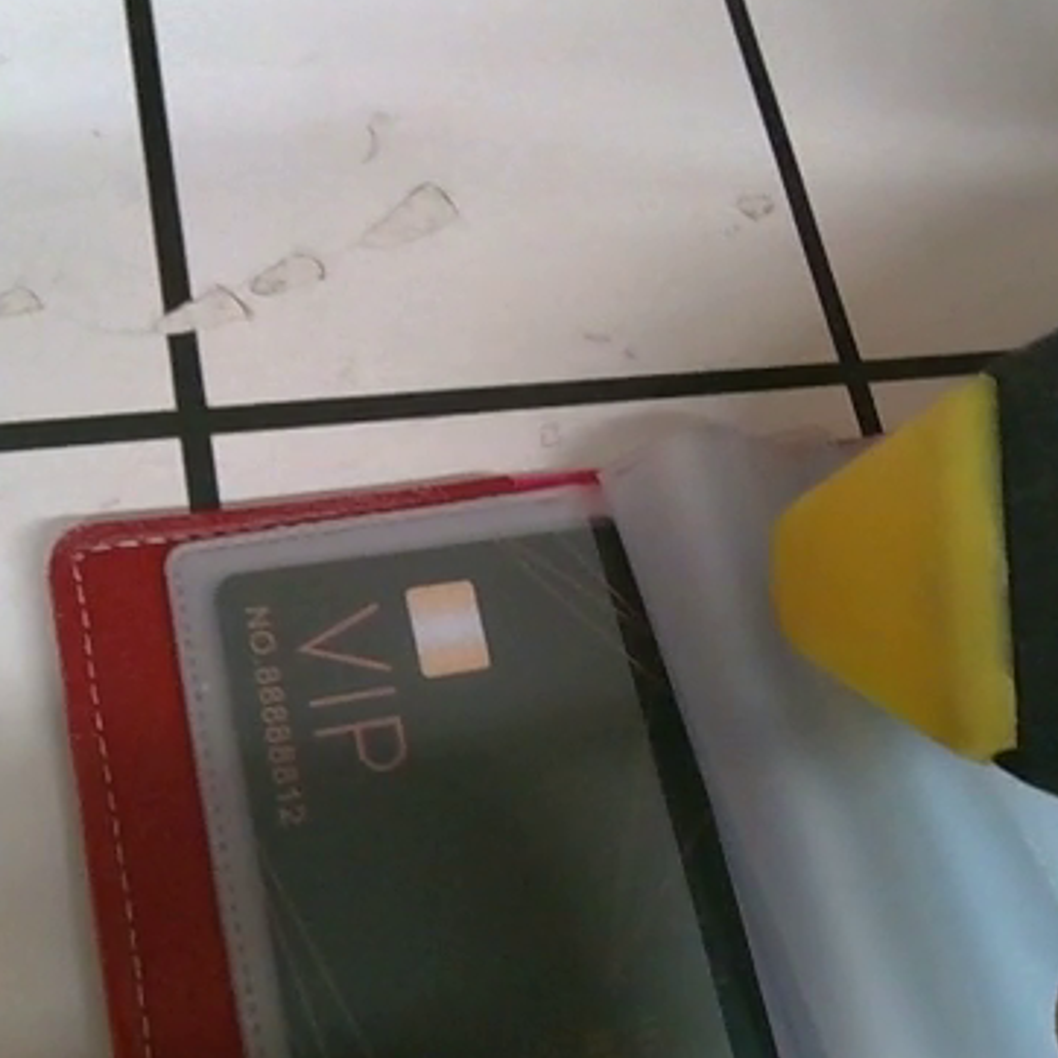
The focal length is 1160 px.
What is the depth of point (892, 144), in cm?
19.7
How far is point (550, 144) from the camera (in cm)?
17.8
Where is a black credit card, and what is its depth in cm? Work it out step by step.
Location: (530, 1047)
Opposite edges: (271, 944), (724, 870)
Apparent size = sqrt((724 - 271)**2 + (944 - 870)**2) = 459 px
Actual size ~ 5.5 cm
Depth = focal length * actual size / apparent size = 1160 * 5.5 / 459 = 13.9 cm
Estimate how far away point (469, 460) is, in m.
0.16
